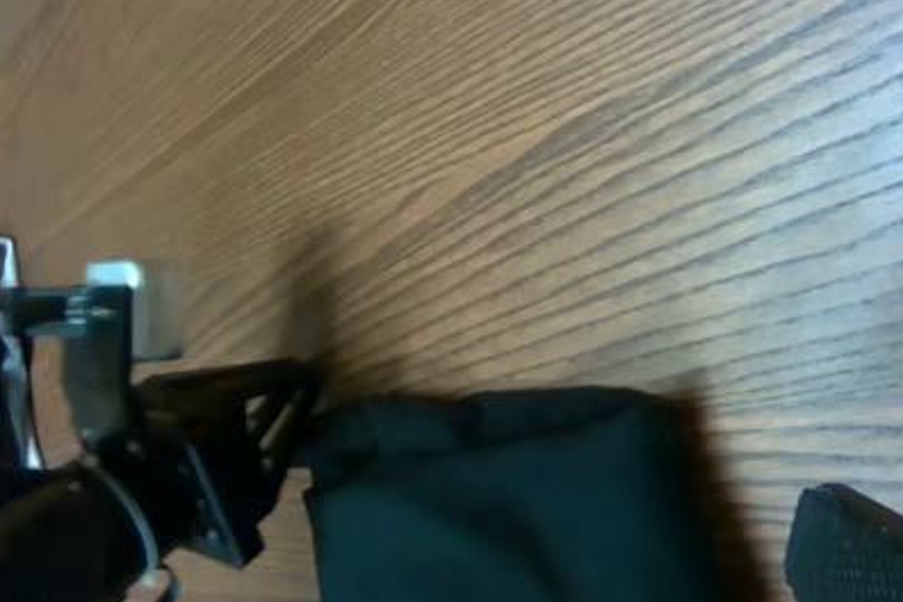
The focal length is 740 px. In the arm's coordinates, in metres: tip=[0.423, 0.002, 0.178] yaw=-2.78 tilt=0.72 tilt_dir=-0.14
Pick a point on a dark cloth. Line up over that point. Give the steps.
Dark cloth: pixel (514, 548)
Going straight down, the gripper lands at: (797, 312)
Offset right in the image ≈ -0.083 m
Offset up in the image ≈ -0.093 m
Image right, in the arm's axes = (cos(yaw), sin(yaw)) = (cos(-2.78), sin(-2.78)) = (-0.935, -0.354)
Image up, in the arm's axes = (-sin(yaw), cos(yaw)) = (0.354, -0.935)
Move = offset right × image right + offset up × image up = -0.083 × (-0.935, -0.354) + (-0.093) × (0.354, -0.935) = (0.045, 0.116) m
Goal = tip + move = (0.423, 0.002) + (0.045, 0.116) = (0.468, 0.118) m
Distance to move = √(0.045² + 0.116²) = 0.124 m
Lined up before the move (within 0.02 m)? 0.124 ≥ 0.02, so no
